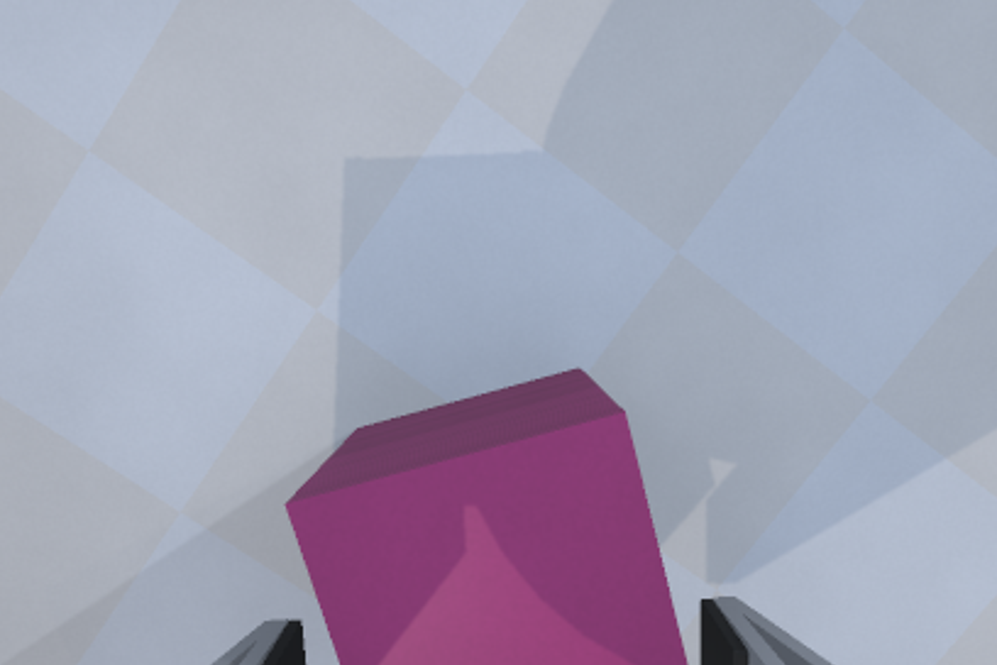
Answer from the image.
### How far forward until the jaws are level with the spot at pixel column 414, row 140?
0.021m

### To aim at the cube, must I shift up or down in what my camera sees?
Up

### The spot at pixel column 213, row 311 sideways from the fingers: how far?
0.050m left

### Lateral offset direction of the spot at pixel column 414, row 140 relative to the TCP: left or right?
Left

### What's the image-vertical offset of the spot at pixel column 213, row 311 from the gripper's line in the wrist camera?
0.053m up

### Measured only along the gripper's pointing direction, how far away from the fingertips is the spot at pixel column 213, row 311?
0.021m

